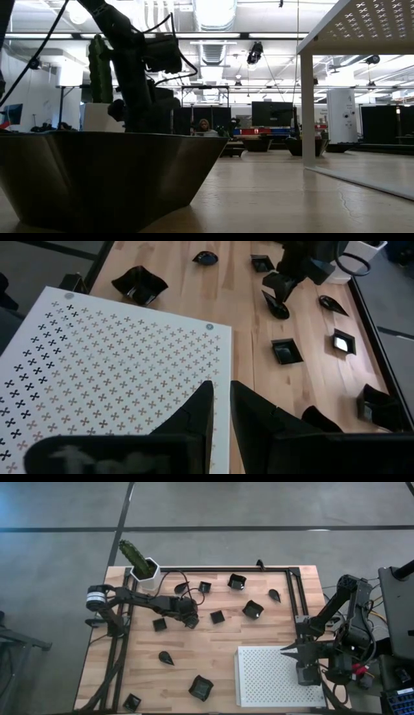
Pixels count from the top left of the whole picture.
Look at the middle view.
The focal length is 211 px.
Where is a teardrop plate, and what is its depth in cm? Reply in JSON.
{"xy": [279, 309], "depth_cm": 53.9}
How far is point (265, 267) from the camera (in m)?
0.62
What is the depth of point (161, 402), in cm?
21.6
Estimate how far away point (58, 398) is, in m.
0.19
